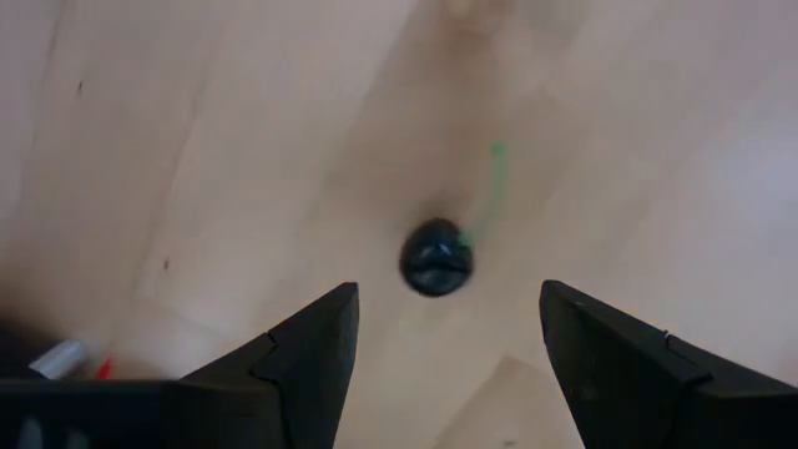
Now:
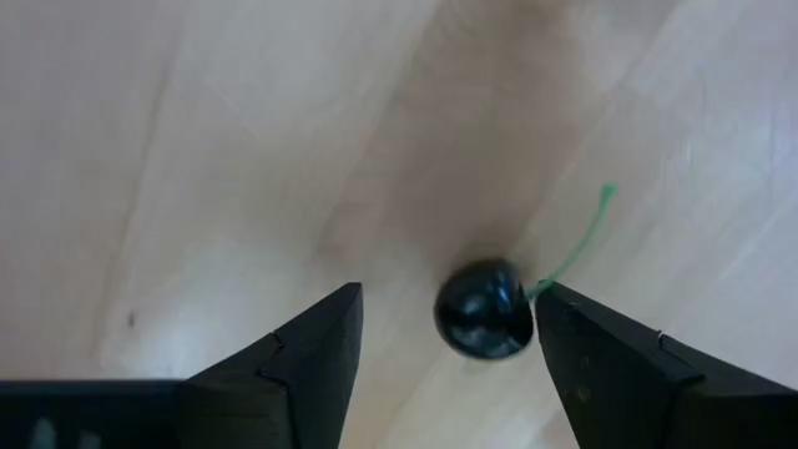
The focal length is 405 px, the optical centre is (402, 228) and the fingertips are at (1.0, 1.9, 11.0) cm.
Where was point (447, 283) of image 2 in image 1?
[407, 236]
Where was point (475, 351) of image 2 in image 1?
[426, 288]
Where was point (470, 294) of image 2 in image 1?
[425, 248]
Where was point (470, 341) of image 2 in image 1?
[426, 281]
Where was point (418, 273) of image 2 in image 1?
[386, 229]
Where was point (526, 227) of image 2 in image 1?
[467, 195]
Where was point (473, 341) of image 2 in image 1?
[428, 281]
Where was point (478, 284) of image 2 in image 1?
[430, 241]
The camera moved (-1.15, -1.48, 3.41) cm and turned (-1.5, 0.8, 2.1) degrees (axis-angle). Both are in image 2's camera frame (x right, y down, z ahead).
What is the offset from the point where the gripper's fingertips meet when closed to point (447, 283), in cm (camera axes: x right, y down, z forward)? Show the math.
Match in image 1: (407, 236)
Lens distortion: small
With the camera's turn undone = (407, 236) rotated by (1.5, -0.8, -2.1) degrees = (401, 225)
Shift in y = 225 − 283 = -58 px
Pixels from centre = 225 − 228 = -3 px
Depth = (focal length × move down − pixels from centre × move ahead) ÷ shift = (405 × (-1.48) − (-3) × 3.41) ÷ (-58) = (-599.4 − (-10.23)) ÷ (-58) = -589.17 ÷ (-58) = 10.2 cm
Right of the camera = (x − centre x) × depth ÷ focal length = (447 − 402) × 10.2 ÷ 405 = 1.1 cm
Down from the camera = (y − centre y) × depth ÷ focal length = (283 − 228) × 10.2 ÷ 405 = 1.4 cm
Offset = (right, down, depth) − fingertips = (1.1, 1.4, 10.2) − (1.0, 1.9, 11.0) = (0.1, -0.5, -0.8) cm
Between the fingers? yes
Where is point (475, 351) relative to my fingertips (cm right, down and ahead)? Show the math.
Match in image 1: (426, 288)
Lens distortion: small
With the camera's turn undone = (426, 288) rotated by (1.5, -0.8, -2.1) degrees = (422, 276)
Shift in y = 276 − 351 = -75 px
Pixels from centre = 276 − 228 = 48 px
Depth = (focal length × move down − pixels from centre × move ahead) ÷ shift = (405 × (-1.48) − 48 × 3.41) ÷ (-75) = (-599.4 − 163.68) ÷ (-75) = -763.08 ÷ (-75) = 10.2 cm
Right of the camera = (x − centre x) × depth ÷ focal length = (475 − 402) × 10.2 ÷ 405 = 1.8 cm
Down from the camera = (y − centre y) × depth ÷ focal length = (351 − 228) × 10.2 ÷ 405 = 3.1 cm
Offset = (right, down, depth) − fingertips = (1.8, 3.1, 10.2) − (1.0, 1.9, 11.0) = (0.8, 1.2, -0.8) cm
Between the fingers? yes
